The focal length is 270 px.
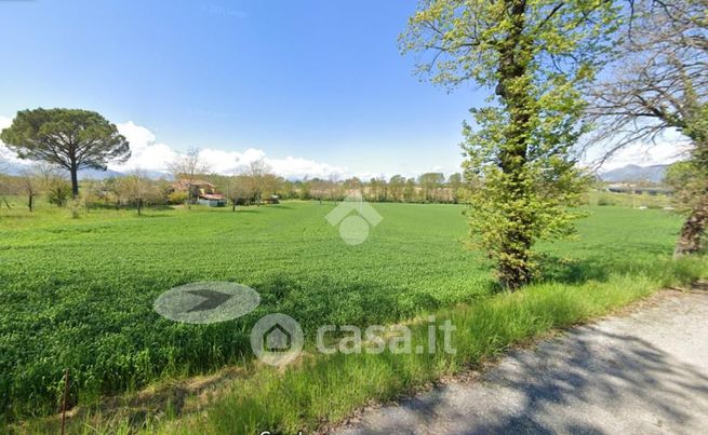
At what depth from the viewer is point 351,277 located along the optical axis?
948 centimetres

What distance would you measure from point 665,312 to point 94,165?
195ft

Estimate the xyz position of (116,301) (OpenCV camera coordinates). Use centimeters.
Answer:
(-548, 194, 616)

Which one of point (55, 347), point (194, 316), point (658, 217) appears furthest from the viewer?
point (658, 217)

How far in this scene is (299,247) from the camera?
1539cm

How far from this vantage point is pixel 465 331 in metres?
3.31

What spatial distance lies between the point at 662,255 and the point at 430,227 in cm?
1822

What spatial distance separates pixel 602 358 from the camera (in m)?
3.26

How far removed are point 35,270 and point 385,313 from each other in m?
10.9

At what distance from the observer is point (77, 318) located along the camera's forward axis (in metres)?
5.29

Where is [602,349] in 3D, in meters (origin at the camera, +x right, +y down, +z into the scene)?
(3.23, 1.71, 3.48)

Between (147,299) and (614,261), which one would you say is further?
(614,261)

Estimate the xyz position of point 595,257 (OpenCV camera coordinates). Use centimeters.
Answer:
(1122, 186, 1245)

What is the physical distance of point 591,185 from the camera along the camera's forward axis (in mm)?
6289

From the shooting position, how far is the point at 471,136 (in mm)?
6535

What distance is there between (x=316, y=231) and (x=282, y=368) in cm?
1978

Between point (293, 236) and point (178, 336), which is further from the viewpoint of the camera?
point (293, 236)

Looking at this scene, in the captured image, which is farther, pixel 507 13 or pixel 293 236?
pixel 293 236

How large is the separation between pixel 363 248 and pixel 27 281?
41.5 feet

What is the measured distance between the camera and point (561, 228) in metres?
5.87

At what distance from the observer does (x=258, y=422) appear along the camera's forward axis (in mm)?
2104

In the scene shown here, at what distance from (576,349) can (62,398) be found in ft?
22.2

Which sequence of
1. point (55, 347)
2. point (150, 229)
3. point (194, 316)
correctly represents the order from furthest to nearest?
point (150, 229) → point (194, 316) → point (55, 347)
